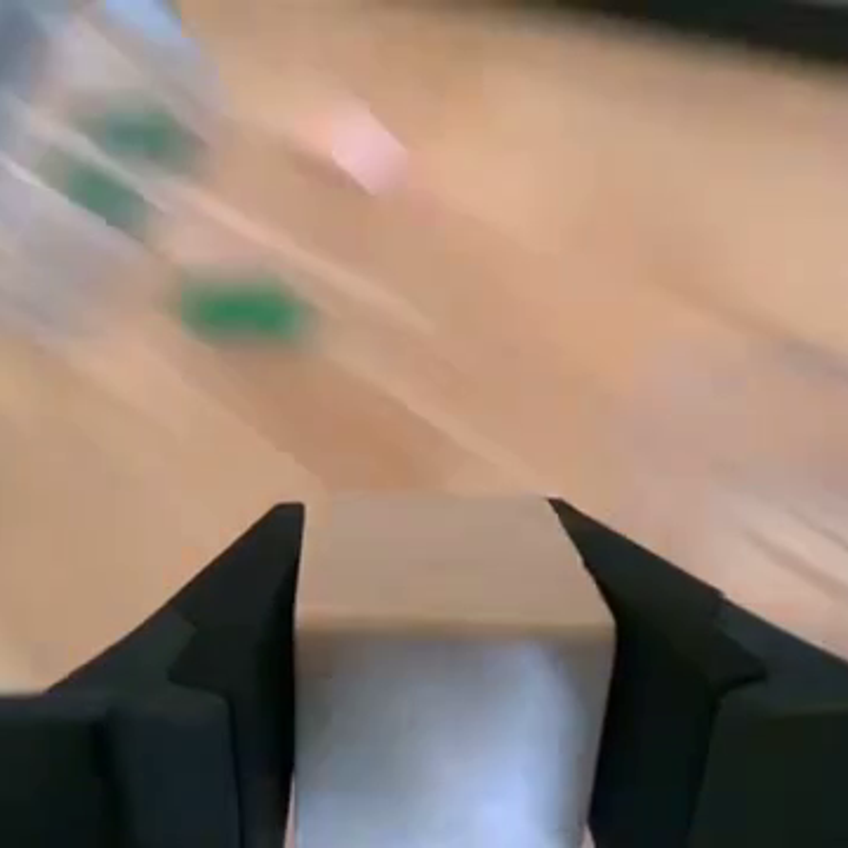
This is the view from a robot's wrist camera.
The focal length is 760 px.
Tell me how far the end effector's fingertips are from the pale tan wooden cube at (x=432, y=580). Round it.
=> The gap is 0.03 metres.
